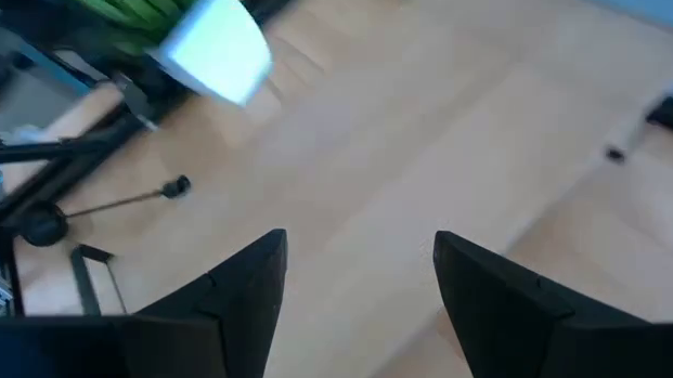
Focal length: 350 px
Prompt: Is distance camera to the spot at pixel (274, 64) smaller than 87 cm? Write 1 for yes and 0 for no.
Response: 1

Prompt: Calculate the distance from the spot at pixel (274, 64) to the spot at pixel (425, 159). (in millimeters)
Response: approx. 379 mm

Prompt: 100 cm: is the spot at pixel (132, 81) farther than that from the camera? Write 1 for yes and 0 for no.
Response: 0

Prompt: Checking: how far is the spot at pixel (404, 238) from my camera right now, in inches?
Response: approx. 8.7 in

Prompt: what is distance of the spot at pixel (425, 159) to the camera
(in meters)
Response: approx. 0.239 m

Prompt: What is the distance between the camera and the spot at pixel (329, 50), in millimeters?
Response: approx. 515 mm

